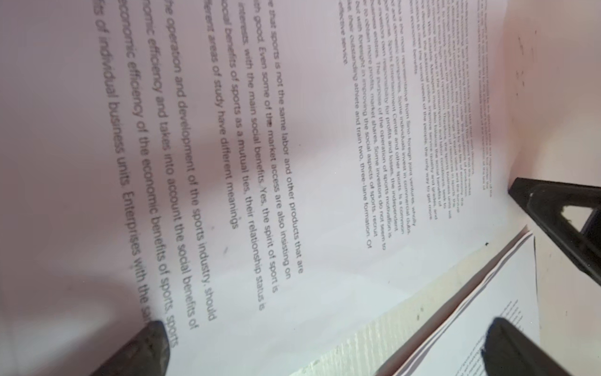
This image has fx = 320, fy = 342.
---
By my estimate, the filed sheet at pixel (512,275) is 27 centimetres from the camera.
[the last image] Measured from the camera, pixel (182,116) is 11 centimetres away.
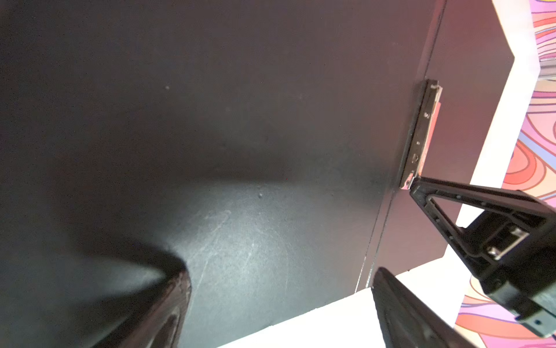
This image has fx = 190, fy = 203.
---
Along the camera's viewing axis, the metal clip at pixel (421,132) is 18 centimetres out.
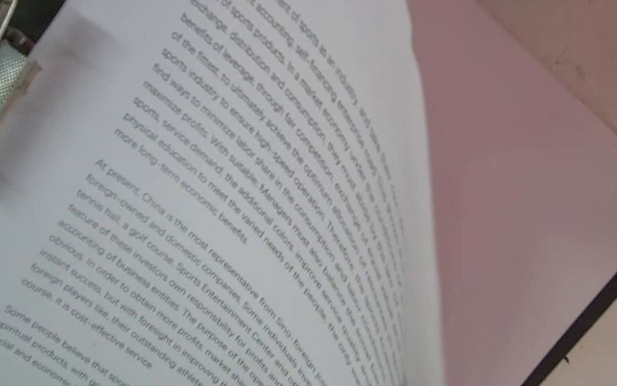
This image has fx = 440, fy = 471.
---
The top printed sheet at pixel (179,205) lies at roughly 18 centimetres from the camera.
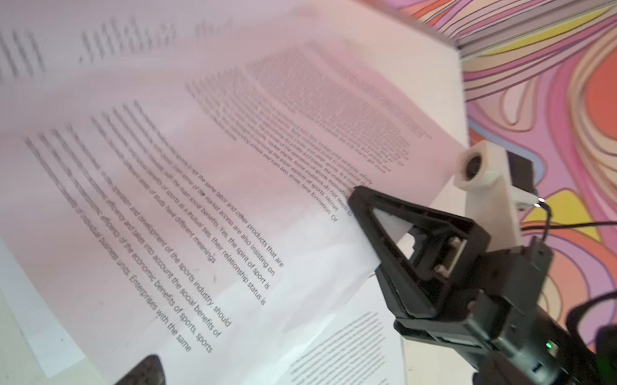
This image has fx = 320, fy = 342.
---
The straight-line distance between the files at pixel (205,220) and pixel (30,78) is 12 centimetres.
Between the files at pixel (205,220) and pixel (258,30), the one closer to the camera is the files at pixel (205,220).
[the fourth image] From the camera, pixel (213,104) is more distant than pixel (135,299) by 8 centimetres.
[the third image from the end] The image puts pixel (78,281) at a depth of 7 centimetres.
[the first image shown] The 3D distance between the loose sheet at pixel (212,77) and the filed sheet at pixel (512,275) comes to 29 centimetres.
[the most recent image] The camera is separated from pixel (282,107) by 26 centimetres.
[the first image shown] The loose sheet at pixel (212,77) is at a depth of 12 centimetres.
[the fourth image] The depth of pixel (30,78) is 18 centimetres.
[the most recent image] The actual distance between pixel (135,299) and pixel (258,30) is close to 23 centimetres.
